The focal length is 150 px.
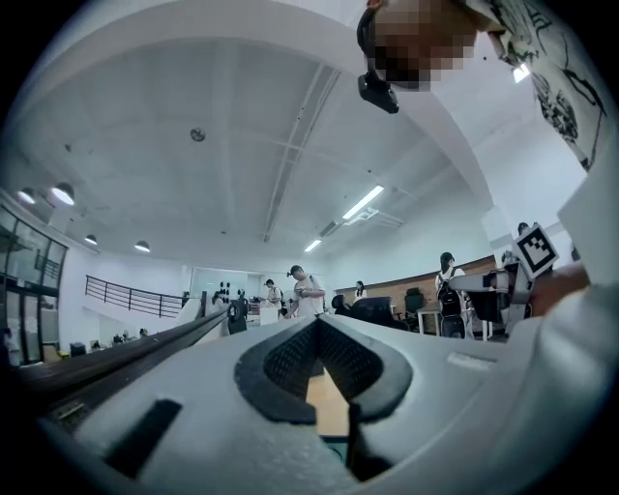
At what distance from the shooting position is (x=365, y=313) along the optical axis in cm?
92.2

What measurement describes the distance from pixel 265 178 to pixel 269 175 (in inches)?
5.13

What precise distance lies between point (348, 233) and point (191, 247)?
592.4 cm

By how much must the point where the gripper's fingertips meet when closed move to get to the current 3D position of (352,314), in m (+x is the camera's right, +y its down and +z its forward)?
(0.285, 0.467, 0.917)

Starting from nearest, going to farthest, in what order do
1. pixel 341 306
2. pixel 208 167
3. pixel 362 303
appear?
pixel 362 303
pixel 341 306
pixel 208 167

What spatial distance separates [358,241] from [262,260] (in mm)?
3773

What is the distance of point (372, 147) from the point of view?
213.3 centimetres

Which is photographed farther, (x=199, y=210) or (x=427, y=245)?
(x=199, y=210)

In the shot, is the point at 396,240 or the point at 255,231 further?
the point at 255,231

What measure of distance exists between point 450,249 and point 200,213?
661.6 centimetres

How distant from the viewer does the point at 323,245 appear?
20.031 feet

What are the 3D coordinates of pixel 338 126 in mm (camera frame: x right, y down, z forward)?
(379, -1813, 1825)

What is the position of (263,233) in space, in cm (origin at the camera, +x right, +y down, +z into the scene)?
(-190.8, -48.1, 537.2)

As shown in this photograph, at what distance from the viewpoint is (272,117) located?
1.748 metres

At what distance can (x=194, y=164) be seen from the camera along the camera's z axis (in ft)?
7.583

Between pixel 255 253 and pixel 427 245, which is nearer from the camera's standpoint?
pixel 427 245

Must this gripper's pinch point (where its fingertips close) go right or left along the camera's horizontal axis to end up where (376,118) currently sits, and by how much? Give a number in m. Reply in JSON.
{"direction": "right", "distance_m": 0.913}

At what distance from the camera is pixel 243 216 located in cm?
427.0

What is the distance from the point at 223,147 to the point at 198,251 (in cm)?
432.7

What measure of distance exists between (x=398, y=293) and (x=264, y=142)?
4518 millimetres

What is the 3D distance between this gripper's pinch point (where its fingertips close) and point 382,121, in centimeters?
267.0

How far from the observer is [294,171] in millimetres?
2538

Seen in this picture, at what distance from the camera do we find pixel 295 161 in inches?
92.61

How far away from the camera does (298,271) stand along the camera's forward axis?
239.9cm

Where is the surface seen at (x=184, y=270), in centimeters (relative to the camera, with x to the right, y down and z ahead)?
(-491.5, 91.9, 444.8)

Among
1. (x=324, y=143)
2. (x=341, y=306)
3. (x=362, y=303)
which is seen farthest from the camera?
(x=324, y=143)

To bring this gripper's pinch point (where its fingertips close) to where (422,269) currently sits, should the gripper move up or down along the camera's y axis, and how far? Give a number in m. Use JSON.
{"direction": "down", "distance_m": 0.480}
